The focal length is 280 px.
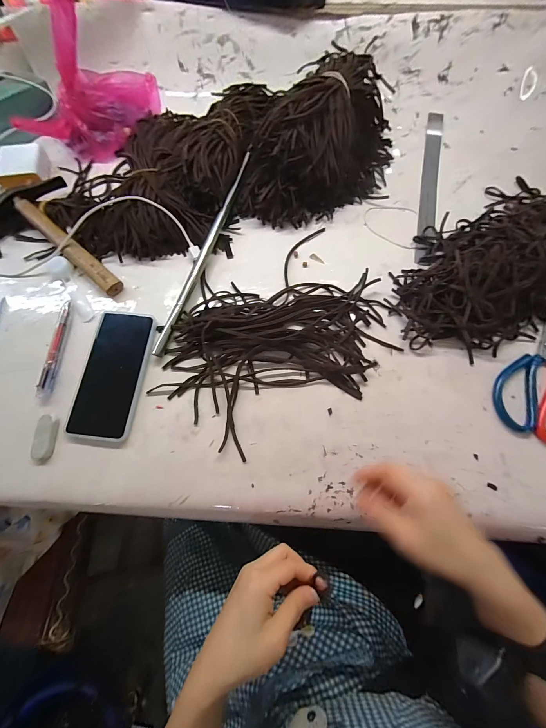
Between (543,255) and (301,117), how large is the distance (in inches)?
13.62

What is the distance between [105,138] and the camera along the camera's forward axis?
1.481ft

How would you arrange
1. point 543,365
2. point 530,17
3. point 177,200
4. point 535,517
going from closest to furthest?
1. point 535,517
2. point 543,365
3. point 177,200
4. point 530,17

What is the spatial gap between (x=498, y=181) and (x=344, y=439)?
48.2cm

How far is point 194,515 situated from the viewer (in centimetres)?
30.8

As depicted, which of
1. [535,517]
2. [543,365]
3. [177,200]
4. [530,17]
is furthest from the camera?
[530,17]

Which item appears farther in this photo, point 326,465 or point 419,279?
point 419,279

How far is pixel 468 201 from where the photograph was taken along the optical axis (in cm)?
43.4

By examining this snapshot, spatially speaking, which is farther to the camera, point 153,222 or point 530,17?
point 530,17

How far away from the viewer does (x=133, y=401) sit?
34.2cm

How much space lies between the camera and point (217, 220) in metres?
0.409

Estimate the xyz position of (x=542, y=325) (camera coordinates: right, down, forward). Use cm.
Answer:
(35.1, -5.0, 36.1)

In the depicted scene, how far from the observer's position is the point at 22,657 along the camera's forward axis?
2.538ft

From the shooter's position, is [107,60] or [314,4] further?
[107,60]

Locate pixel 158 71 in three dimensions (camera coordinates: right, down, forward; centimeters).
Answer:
(-21.4, -54.3, 51.4)

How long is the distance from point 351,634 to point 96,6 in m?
0.965

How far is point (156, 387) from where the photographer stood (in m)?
0.355

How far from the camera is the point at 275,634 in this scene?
224 millimetres

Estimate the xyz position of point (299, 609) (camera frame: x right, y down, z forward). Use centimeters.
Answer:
(2.3, 21.1, 23.9)

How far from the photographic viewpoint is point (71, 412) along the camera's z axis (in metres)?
0.342

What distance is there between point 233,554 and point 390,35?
87.5cm

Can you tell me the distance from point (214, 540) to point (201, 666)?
0.211 m

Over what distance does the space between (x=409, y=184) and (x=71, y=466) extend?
631 mm
